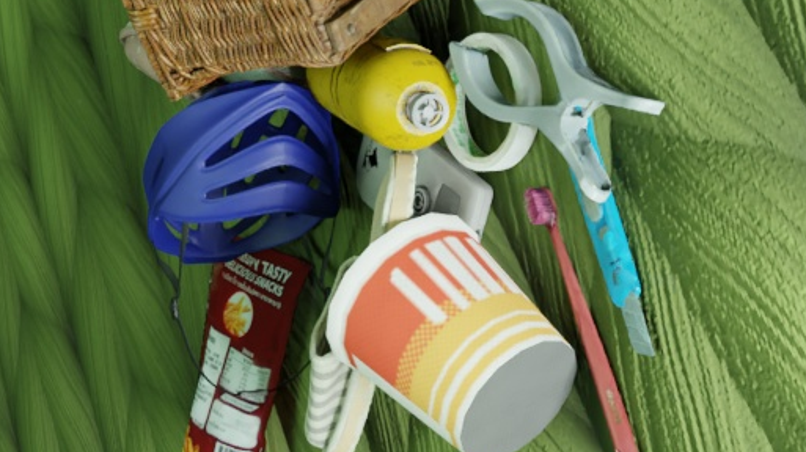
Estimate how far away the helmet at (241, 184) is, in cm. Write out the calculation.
Opposite edges: (142, 172), (342, 172)
True size parallel to the image plane ≈ 15.4 cm
Apparent size = 342 - 142 = 200 px
Focal length ≈ 1440 px
Depth = focal length × true size / apparent size = 1440 × 15.4 / 200 = 110.9 cm
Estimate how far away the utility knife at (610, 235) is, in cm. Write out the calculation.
Opposite edges: (584, 125), (648, 357)
True size parallel to the image plane ≈ 14.7 cm
Apparent size = √((648 - 584)² + (357 - 125)²) = 241 px
Depth = focal length × true size / apparent size = 1440 × 14.7 / 241 = 87.8 cm
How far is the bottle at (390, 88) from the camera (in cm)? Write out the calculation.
Opposite edges: (312, 92), (457, 93)
True size parallel to the image plane ≈ 10.0 cm
Apparent size = √((457 - 312)² + (93 - 92)²) = 145 px
Depth = focal length × true size / apparent size = 1440 × 10.0 / 145 = 99.3 cm
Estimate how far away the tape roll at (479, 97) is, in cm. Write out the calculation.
Opposite edges: (492, 32), (492, 172)
True size parallel to the image plane ≈ 9.4 cm
Apparent size = 172 - 32 = 140 px
Depth = focal length × true size / apparent size = 1440 × 9.4 / 140 = 96.7 cm
